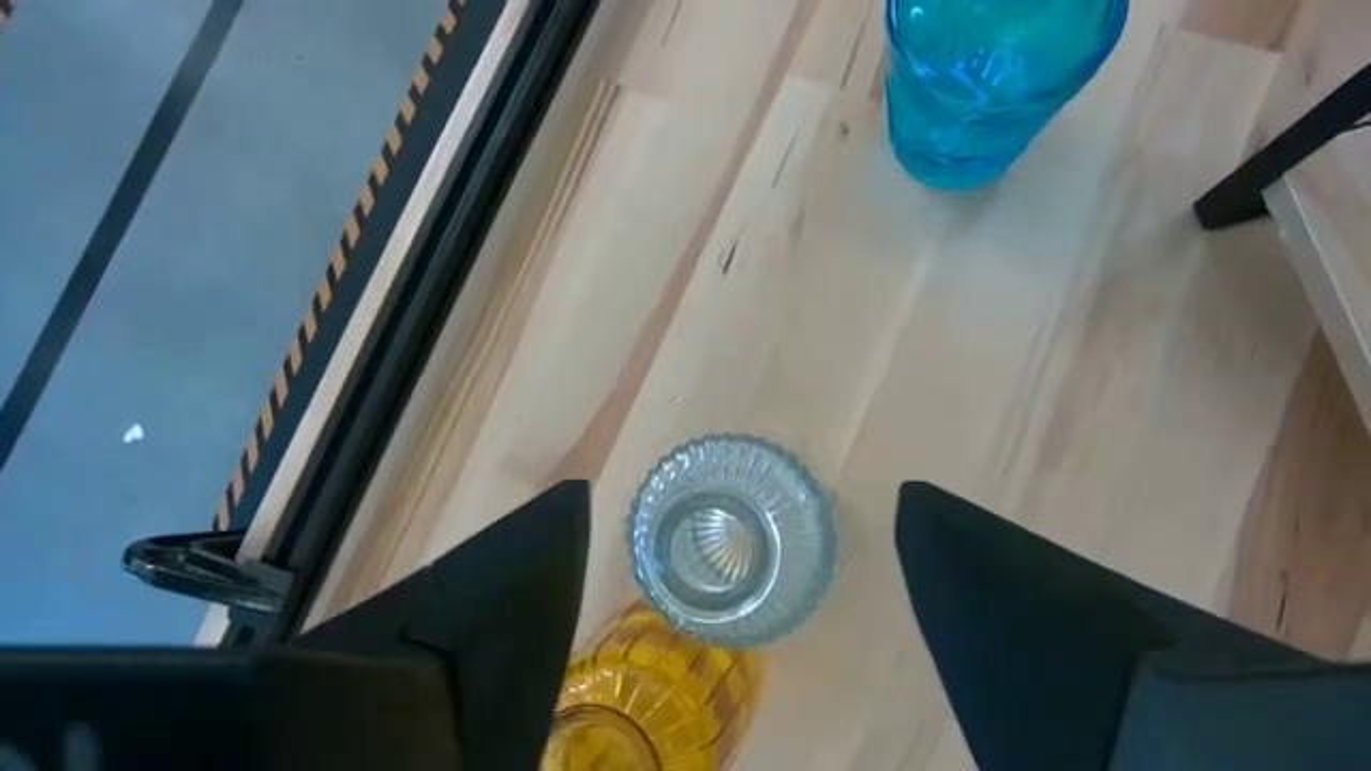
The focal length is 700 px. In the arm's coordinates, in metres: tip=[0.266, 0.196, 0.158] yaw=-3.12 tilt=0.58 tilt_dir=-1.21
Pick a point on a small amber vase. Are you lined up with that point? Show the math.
Small amber vase: pixel (658, 688)
Going straight down, the gripper lands at: (780, 516)
Offset right in the image ≈ -0.036 m
Offset up in the image ≈ -0.044 m
Image right, in the arm's axes = (cos(yaw), sin(yaw)) = (cos(-3.12), sin(-3.12)) = (-1.000, -0.022)
Image up, in the arm's axes = (-sin(yaw), cos(yaw)) = (0.022, -1.000)
Move = offset right × image right + offset up × image up = -0.036 × (-1.000, -0.022) + (-0.044) × (0.022, -1.000) = (0.035, 0.045) m
Goal = tip + move = (0.266, 0.196) + (0.035, 0.045) = (0.301, 0.241) m
Length of the move = √(0.035² + 0.045²) = 0.057 m
Lined up (within 0.02 m)? 0.057 ≥ 0.02, so no
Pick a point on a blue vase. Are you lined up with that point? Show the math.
Blue vase: pixel (997, 61)
Going straight down, the gripper lands at: (780, 516)
Offset right in the image ≈ 0.064 m
Offset up in the image ≈ 0.133 m
Image right, in the arm's axes = (cos(yaw), sin(yaw)) = (cos(-3.12), sin(-3.12)) = (-1.000, -0.022)
Image up, in the arm's axes = (-sin(yaw), cos(yaw)) = (0.022, -1.000)
Move = offset right × image right + offset up × image up = 0.064 × (-1.000, -0.022) + 0.133 × (0.022, -1.000) = (-0.061, -0.134) m
Goal = tip + move = (0.266, 0.196) + (-0.061, -0.134) = (0.205, 0.062) m
Length of the move = √((-0.061)² + (-0.134)²) = 0.147 m
Lined up (within 0.02 m)? 0.147 ≥ 0.02, so no
